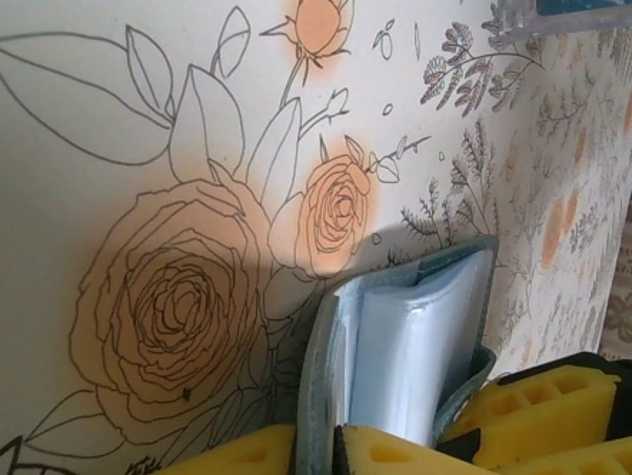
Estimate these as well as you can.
> camera distance: the spot at 109,80 less than the pale sleeves at 409,346? Reply YES or NO.
YES
> camera distance: the spot at 283,60 less than the spot at 608,35? Reply YES or NO.
YES
> camera distance: the spot at 389,20 less than the spot at 103,362? Reply YES or NO.
NO
> What's the camera's distance to the spot at 255,325 in cm?
Maybe 10.1 centimetres.
> Estimate how far from the lens the spot at 269,408 is. Give it in cm.
11.0 centimetres.
> Please estimate how far the pale sleeves at 409,346 lies from the spot at 283,60. Give it in cm.
Best guess: 7.4 centimetres.
> what is distance between the spot at 255,325 and the spot at 109,80
Give it in cm.
approx 5.1 centimetres
